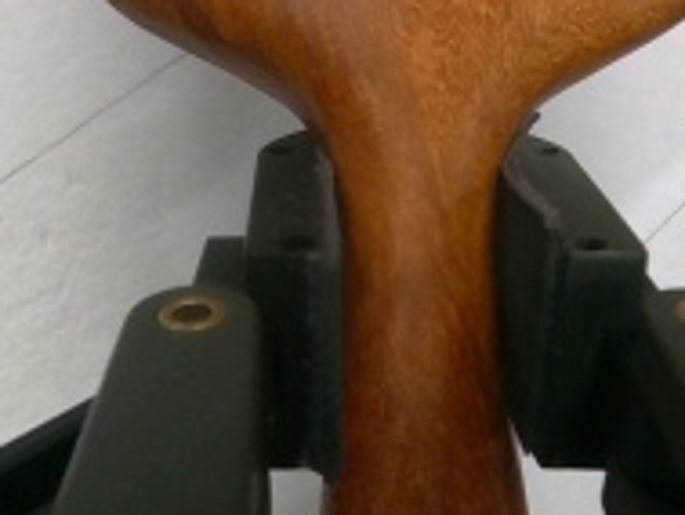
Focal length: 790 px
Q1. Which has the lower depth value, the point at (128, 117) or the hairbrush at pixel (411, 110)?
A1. the hairbrush at pixel (411, 110)

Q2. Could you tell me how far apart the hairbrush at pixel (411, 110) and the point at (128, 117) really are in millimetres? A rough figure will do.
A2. about 89 mm

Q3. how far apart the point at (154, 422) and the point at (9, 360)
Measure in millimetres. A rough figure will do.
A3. about 93 mm

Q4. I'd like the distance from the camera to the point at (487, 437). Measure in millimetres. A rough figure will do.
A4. about 83 mm

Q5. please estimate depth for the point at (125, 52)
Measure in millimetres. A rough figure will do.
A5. about 163 mm

